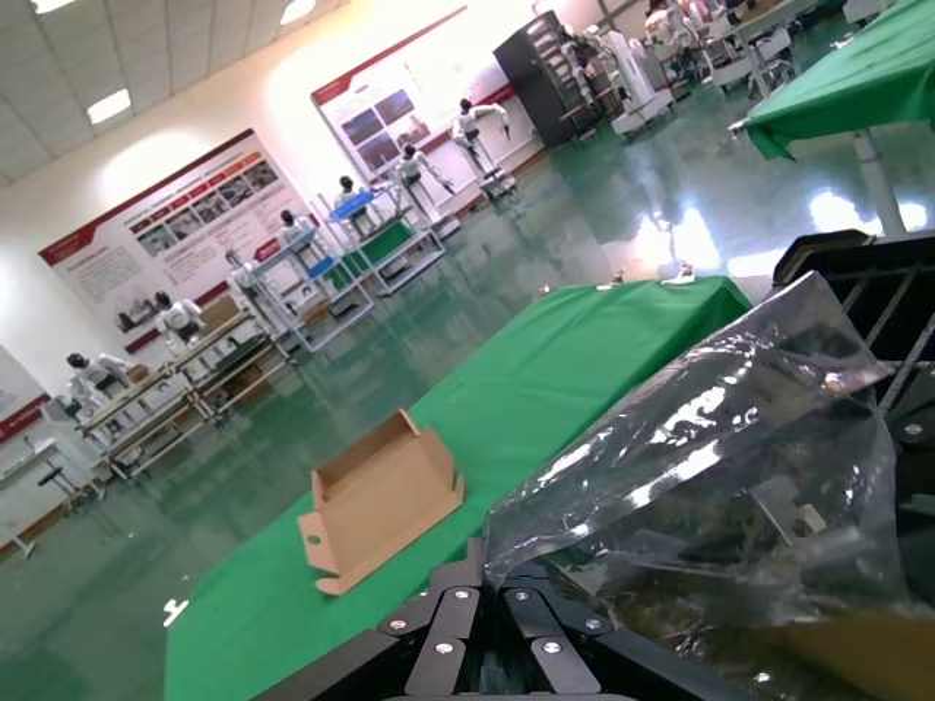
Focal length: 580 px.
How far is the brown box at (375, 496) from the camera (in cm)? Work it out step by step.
Physical span ~ 29.6 cm
Endpoints: (305, 550), (444, 446)
Apparent span = sqrt((444 - 305)**2 + (550 - 446)**2) = 174 px
Depth = focal length * physical span / apparent span = 580 * 29.6 / 174 = 98.7 cm
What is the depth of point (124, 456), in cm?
696.2
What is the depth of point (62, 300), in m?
7.46
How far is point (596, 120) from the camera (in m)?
8.50
